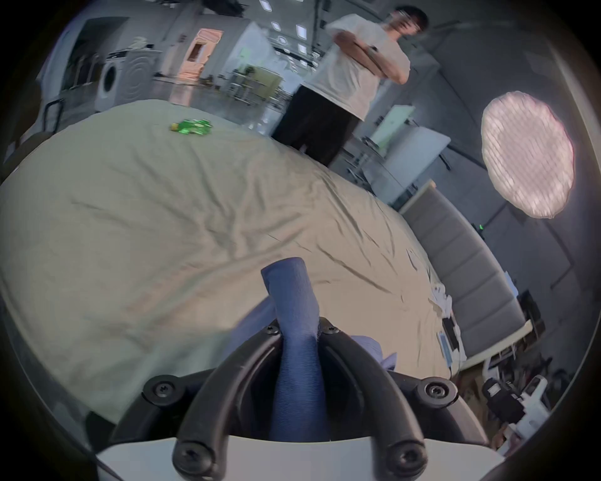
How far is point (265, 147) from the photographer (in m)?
0.74

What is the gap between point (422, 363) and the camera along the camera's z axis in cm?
35.0

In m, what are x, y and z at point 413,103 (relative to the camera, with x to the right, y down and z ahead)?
(3.989, -4.872, 4.202)

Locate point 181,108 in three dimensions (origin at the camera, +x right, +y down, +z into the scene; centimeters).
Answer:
(-65.4, -72.9, 65.2)

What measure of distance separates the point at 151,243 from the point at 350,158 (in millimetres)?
5451

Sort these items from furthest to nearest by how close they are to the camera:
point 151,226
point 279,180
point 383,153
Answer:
1. point 383,153
2. point 279,180
3. point 151,226

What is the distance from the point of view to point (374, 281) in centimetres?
47.7

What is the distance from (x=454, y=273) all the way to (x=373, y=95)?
106.3cm

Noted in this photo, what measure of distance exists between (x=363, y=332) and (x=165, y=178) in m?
0.57

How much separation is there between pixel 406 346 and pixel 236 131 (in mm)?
1065

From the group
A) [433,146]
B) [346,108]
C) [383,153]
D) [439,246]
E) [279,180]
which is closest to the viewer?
[279,180]

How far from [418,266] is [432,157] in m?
2.49

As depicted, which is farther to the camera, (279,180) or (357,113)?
(357,113)

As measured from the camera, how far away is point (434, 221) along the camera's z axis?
3.159 ft

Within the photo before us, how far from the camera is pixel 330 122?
2.529ft

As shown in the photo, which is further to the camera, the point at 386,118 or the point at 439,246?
the point at 386,118

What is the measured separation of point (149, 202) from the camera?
263mm

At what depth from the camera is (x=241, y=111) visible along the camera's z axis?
10.765 ft

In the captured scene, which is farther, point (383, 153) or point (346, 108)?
point (383, 153)

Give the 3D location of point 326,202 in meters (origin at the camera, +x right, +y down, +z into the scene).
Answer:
(0.097, -0.147, 0.654)

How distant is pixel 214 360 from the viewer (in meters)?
0.18

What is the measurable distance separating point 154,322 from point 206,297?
8.6 cm

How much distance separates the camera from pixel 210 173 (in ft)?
1.36
